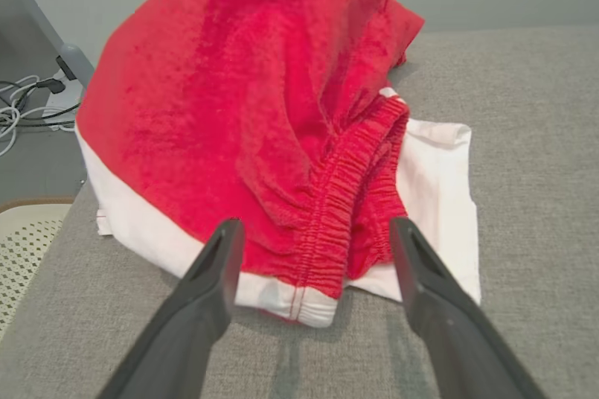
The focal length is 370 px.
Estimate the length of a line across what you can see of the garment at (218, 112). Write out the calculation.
Physical span ≈ 16.3 cm
Opposite edges: (83, 101), (407, 128)
Span in the image = √((407 - 83)² + (128 - 101)²) = 325 px
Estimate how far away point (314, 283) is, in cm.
14.0
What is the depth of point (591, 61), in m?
0.268
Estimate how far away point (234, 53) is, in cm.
15.6
